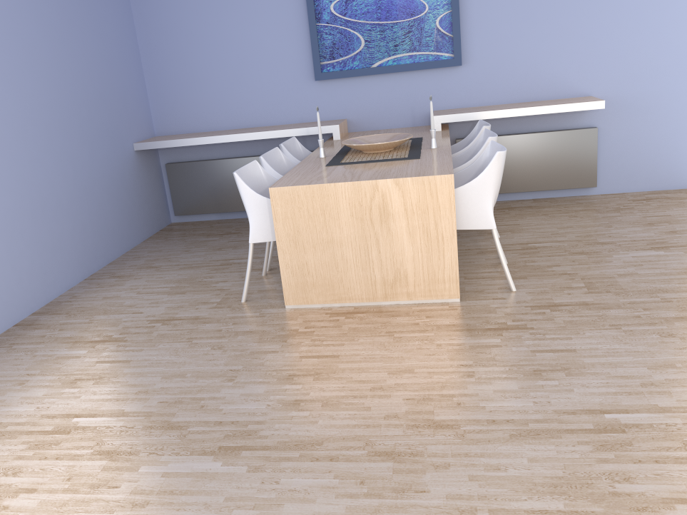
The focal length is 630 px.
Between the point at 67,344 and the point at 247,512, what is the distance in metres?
1.96

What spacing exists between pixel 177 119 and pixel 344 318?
3261 millimetres

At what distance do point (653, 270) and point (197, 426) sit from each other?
8.85 feet

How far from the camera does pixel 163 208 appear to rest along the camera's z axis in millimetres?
6013

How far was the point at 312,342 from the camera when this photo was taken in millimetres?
3212

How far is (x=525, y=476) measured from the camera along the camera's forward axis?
206 centimetres

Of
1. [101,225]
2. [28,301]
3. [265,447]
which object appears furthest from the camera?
[101,225]

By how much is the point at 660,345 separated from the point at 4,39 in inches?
161

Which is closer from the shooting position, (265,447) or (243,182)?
(265,447)

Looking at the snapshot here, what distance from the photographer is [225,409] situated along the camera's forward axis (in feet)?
8.73

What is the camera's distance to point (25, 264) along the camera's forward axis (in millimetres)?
4012

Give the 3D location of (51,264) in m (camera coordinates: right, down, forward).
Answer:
(-1.98, 0.05, 4.28)

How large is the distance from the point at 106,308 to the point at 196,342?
0.98 meters

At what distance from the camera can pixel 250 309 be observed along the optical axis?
3.73 meters

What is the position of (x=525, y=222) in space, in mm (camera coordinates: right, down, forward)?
(1402, -267, 4894)

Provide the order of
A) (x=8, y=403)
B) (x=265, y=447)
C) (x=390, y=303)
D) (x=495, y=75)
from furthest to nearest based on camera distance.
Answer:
1. (x=495, y=75)
2. (x=390, y=303)
3. (x=8, y=403)
4. (x=265, y=447)

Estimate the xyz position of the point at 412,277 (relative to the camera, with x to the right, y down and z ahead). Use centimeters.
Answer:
(38, 11, 351)

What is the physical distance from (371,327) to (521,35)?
318 centimetres

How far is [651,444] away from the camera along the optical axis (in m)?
2.16

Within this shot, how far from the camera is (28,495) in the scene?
223cm

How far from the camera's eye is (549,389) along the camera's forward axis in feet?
8.38

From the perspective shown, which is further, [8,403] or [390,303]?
[390,303]

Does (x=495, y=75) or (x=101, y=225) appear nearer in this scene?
(x=101, y=225)
